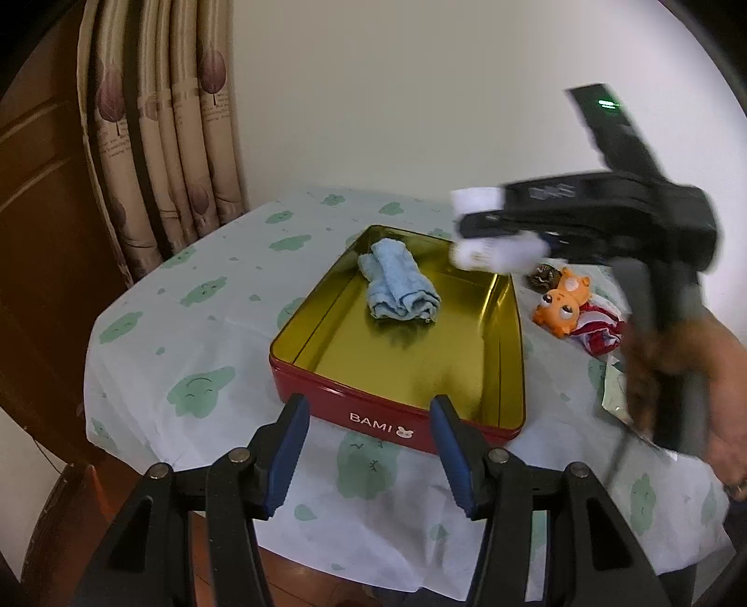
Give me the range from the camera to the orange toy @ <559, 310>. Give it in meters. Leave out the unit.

0.275

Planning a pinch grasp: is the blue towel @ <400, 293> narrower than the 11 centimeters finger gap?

yep

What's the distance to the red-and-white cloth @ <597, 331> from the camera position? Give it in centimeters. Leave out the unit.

25.8

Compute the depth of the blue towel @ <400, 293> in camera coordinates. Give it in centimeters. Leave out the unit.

26.6

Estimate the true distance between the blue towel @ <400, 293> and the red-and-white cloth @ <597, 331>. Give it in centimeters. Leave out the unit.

24.2

